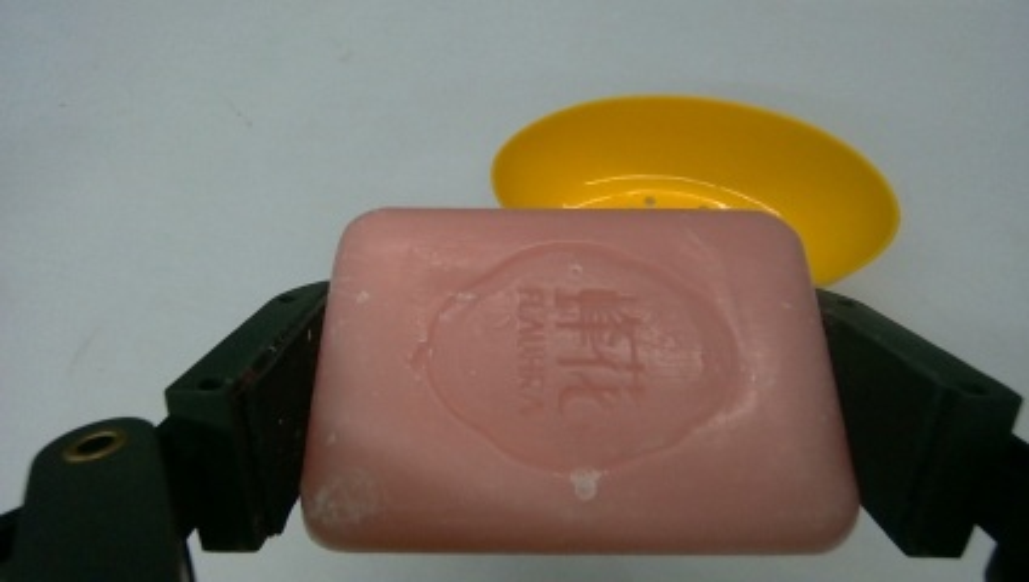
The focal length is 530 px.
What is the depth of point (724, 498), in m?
0.07
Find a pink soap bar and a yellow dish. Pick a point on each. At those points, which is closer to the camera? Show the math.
Pink soap bar: at (578, 389), depth ≈ 7.2 cm
Yellow dish: at (777, 170), depth ≈ 18.0 cm
Comparison: 7.2 < 18.0
Closer: pink soap bar
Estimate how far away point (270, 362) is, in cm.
7.0
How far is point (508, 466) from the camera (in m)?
0.07
